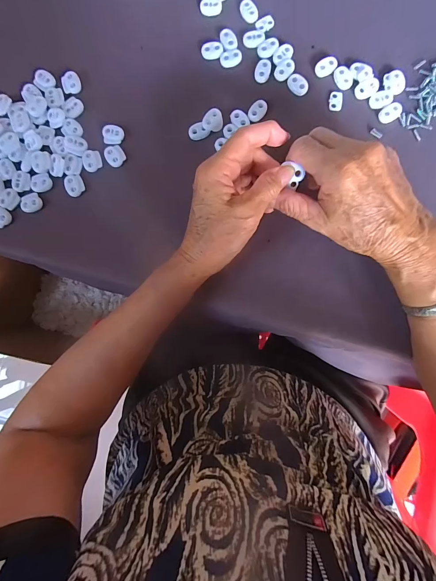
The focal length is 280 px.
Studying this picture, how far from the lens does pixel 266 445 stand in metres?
0.25

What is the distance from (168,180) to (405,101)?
0.26m

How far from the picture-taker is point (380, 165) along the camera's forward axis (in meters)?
0.21

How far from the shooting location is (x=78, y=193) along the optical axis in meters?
0.30

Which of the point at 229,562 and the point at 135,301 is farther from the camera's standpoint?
the point at 135,301

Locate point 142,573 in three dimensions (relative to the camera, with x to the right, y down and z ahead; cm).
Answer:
(-4.3, 16.0, 16.0)

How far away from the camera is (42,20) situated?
1.025 ft

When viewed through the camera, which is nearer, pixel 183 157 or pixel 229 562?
pixel 229 562

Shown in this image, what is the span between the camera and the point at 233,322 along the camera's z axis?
0.31 metres

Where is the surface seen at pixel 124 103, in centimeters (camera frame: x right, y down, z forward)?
(-9.8, -19.8, 29.9)

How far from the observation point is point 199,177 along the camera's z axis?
0.23m

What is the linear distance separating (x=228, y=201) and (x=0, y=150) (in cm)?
26.4

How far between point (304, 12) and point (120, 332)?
1.226 ft

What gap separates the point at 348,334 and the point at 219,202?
0.672ft

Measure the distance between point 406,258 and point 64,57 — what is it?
39.6 centimetres

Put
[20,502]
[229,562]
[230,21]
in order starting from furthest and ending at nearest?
[230,21], [20,502], [229,562]

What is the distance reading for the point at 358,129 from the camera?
0.29m

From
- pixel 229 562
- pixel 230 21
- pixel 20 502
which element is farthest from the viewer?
pixel 230 21

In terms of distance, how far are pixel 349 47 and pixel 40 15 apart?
336 mm

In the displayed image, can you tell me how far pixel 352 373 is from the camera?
0.36 meters

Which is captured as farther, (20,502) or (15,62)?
(15,62)

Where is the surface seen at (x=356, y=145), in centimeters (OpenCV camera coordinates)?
(10.3, -10.8, 21.1)

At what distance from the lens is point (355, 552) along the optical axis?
18.3 centimetres
